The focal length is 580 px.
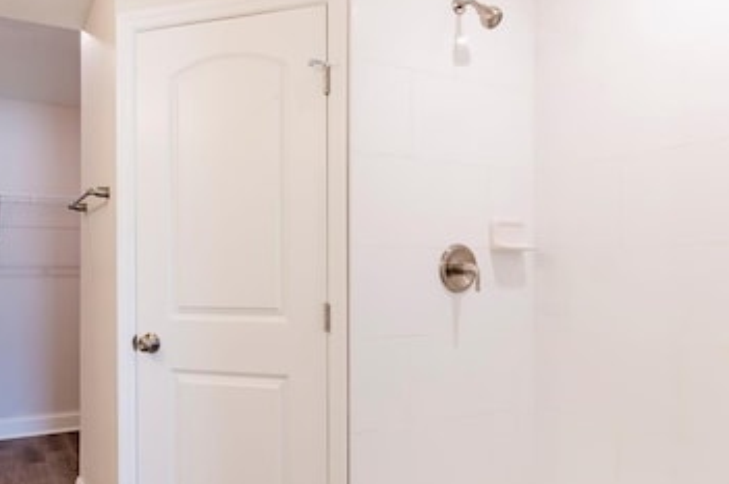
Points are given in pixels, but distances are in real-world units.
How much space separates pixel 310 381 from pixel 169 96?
1.06 meters

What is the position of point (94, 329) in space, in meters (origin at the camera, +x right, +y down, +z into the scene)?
(-1.18, 0.38, 2.34)

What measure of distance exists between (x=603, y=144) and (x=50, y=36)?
271cm

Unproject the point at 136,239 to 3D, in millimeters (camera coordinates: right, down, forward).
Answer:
(-795, -6, 1896)

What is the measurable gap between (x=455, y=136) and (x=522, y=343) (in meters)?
0.77

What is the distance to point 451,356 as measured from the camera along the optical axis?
1949mm

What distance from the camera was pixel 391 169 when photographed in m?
1.85

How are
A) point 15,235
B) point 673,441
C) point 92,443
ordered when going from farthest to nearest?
1. point 15,235
2. point 92,443
3. point 673,441

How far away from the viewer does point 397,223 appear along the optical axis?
1.85 m

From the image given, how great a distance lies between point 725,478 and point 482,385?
68cm

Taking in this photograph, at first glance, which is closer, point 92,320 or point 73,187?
point 92,320

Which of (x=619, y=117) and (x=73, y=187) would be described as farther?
(x=73, y=187)

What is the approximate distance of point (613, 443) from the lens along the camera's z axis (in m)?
1.92

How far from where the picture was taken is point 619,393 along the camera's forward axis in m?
1.92

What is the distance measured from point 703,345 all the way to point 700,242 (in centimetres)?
29

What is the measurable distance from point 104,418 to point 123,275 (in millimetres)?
654

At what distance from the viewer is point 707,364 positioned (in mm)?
1732

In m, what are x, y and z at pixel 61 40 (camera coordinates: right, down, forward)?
(-1.66, -1.10, 2.99)

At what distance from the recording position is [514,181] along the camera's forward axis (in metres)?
2.14

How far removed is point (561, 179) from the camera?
2.10m

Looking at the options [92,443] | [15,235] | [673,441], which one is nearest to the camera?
[673,441]

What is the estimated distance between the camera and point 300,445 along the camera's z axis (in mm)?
1784

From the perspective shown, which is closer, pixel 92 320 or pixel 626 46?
pixel 626 46
